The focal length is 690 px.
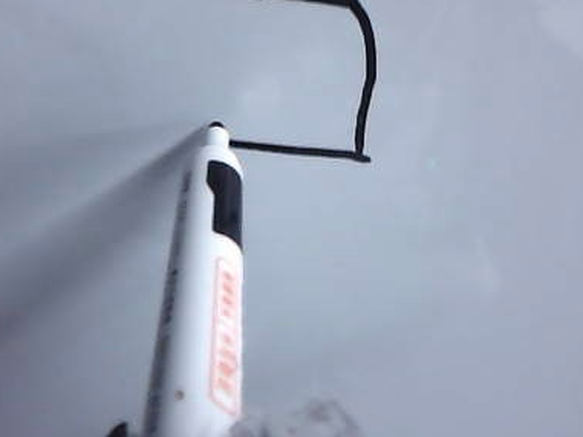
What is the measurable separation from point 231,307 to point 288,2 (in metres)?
0.093

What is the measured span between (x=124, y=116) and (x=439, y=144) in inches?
3.52

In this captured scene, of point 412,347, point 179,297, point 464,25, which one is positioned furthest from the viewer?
point 412,347

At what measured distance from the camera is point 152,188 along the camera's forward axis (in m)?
0.204

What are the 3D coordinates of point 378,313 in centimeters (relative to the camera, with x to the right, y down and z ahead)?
(2.7, 3.0, 22.2)

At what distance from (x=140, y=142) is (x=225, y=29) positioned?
0.042 metres

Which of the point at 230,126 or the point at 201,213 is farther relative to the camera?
the point at 230,126

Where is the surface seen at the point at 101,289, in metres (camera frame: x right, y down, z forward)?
(-0.060, 0.022, 0.219)

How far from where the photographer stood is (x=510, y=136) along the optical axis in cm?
19.1

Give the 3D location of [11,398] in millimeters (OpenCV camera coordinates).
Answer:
(-93, 60, 233)

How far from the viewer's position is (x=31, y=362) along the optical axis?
9.03 inches

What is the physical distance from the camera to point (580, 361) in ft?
0.733

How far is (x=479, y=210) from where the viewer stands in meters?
0.203

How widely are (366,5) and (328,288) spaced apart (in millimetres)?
87

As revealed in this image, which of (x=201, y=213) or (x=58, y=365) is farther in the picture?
(x=58, y=365)

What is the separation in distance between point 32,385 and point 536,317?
0.532 feet

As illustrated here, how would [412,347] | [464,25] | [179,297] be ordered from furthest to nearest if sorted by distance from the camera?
[412,347]
[464,25]
[179,297]

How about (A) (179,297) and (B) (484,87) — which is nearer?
(A) (179,297)

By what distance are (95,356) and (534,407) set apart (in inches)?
5.62

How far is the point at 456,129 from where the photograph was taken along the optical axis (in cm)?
19.2

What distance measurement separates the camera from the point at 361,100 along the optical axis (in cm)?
18.9

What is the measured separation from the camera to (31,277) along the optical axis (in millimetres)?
218

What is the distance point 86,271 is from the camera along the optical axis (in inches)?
8.53
